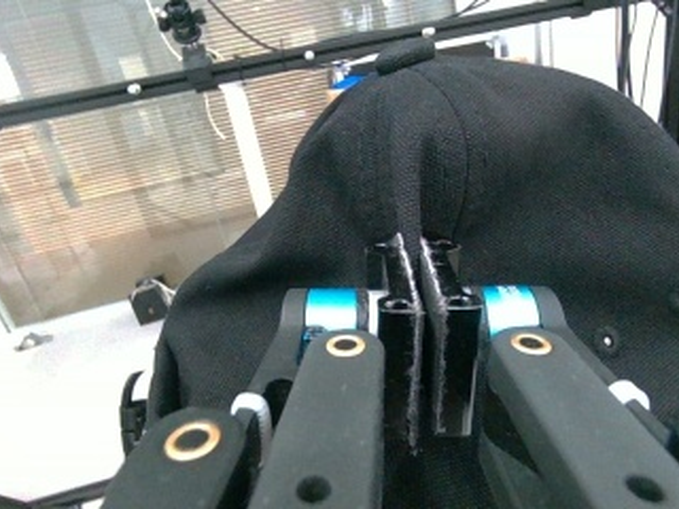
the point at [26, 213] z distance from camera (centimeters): 203
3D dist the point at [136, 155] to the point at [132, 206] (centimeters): 23
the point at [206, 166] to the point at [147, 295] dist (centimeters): 62
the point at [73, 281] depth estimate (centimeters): 217
